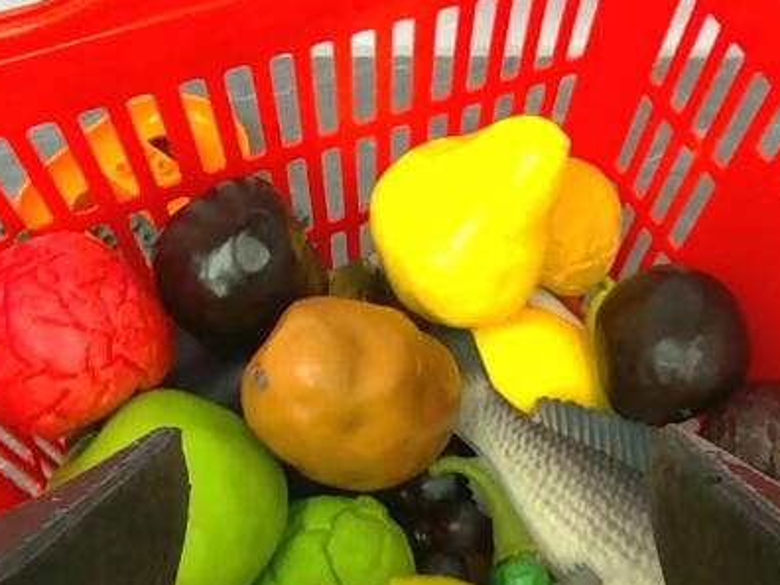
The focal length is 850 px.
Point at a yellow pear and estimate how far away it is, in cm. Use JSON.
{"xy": [463, 223], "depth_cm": 31.1}
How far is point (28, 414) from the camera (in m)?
0.264
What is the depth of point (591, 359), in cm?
35.7
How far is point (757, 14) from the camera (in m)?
0.288
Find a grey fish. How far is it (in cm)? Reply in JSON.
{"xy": [572, 513], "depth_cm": 31.1}
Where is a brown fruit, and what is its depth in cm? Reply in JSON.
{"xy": [351, 390], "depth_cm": 27.1}
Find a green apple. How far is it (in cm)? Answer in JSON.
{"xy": [217, 493], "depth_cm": 26.6}
